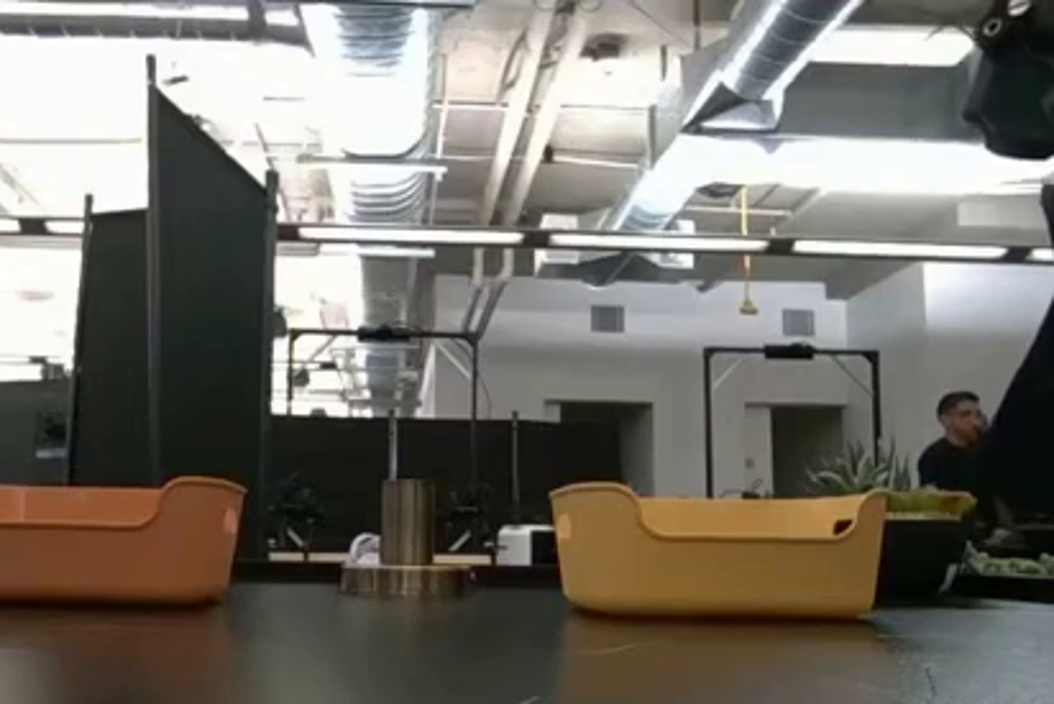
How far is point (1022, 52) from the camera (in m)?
0.219
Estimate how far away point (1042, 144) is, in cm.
18.5
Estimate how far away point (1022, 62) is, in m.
0.225
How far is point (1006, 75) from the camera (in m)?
0.233
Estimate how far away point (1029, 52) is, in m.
0.218
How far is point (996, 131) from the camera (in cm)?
26.1
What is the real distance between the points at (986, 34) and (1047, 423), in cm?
10.9
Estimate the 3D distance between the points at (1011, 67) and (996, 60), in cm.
0.5
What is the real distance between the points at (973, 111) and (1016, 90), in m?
0.012
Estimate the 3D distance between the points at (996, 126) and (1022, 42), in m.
0.047
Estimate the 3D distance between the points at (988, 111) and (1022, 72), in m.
0.016
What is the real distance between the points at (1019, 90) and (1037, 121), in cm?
8.0
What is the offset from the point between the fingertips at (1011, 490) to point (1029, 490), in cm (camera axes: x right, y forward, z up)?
1.8, 1.7, -0.1
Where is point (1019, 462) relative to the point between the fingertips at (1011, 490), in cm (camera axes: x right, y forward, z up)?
-1.8, -2.8, 0.8
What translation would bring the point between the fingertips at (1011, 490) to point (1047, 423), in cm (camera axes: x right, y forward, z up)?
-1.6, -3.5, 1.8
